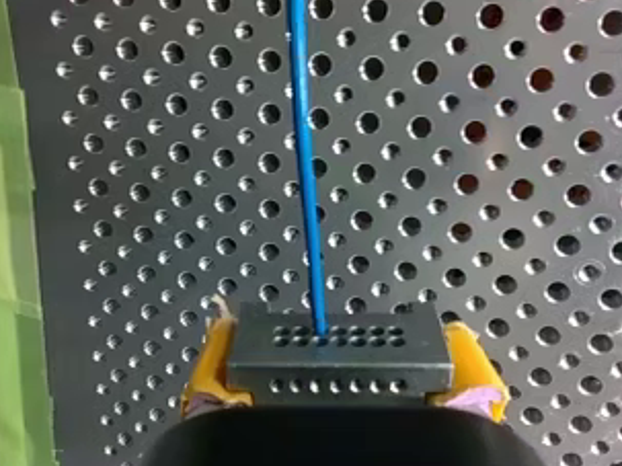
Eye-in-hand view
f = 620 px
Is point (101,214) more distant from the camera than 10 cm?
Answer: Yes
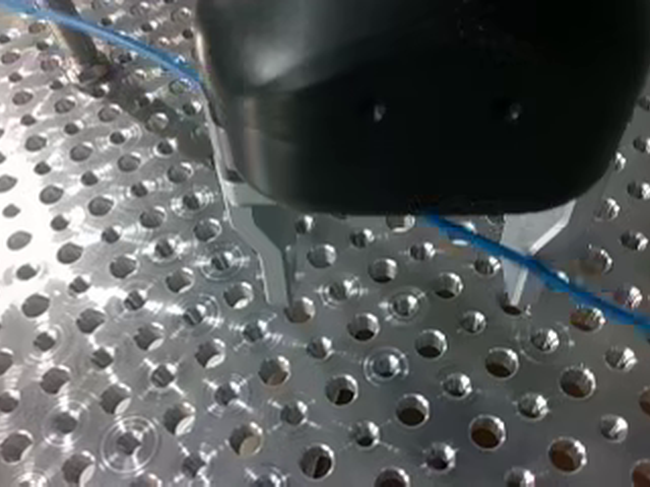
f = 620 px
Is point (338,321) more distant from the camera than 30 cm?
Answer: No
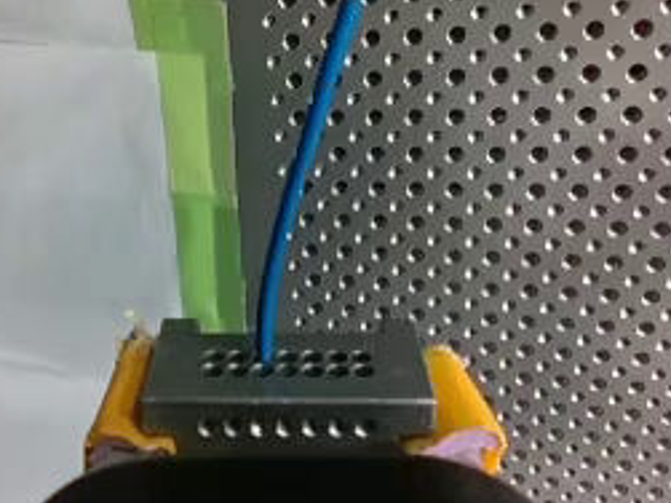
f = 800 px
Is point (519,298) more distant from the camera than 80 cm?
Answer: No
